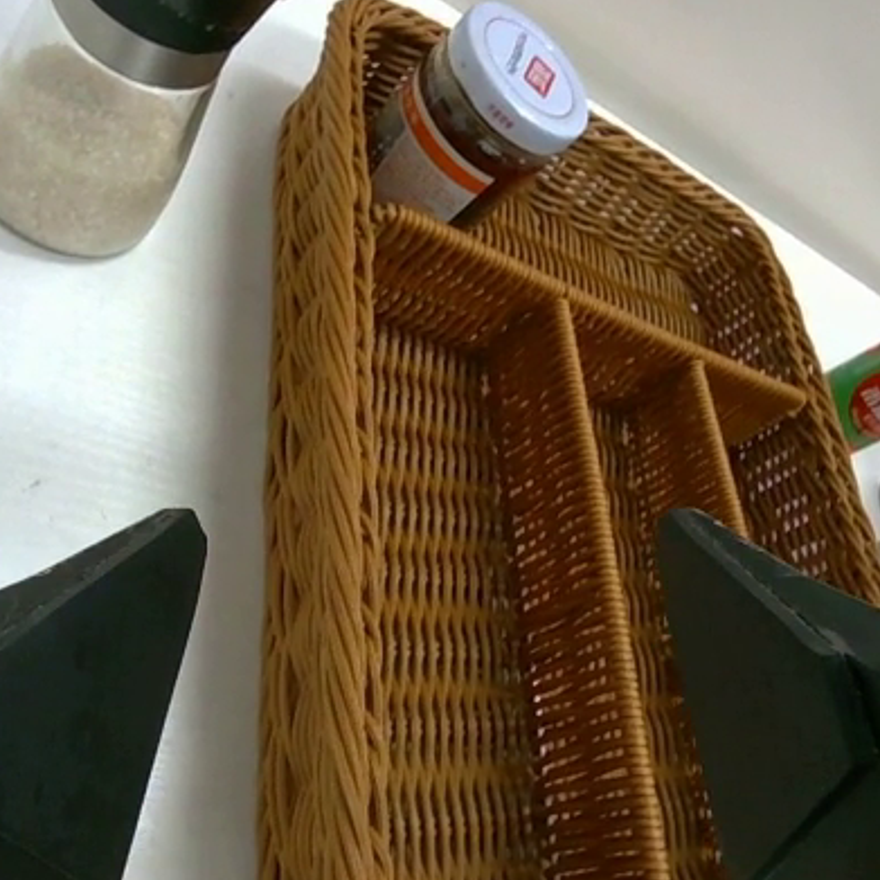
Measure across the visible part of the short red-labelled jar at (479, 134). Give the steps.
Real span ≈ 5.8 cm
Opposite edges: (413, 72), (527, 178)
Span in the image = √((527 - 413)² + (178 - 72)²) = 156 px
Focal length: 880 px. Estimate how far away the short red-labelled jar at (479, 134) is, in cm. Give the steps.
Depth = focal length · real span / span in the image = 880 · 5.8 / 156 = 32.7 cm
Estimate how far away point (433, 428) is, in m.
0.349
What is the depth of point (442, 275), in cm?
33.3
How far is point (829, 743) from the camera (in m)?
0.079
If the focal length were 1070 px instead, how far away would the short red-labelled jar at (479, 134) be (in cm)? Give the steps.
Depth = focal length · real span / span in the image = 1070 · 5.8 / 156 = 39.8 cm
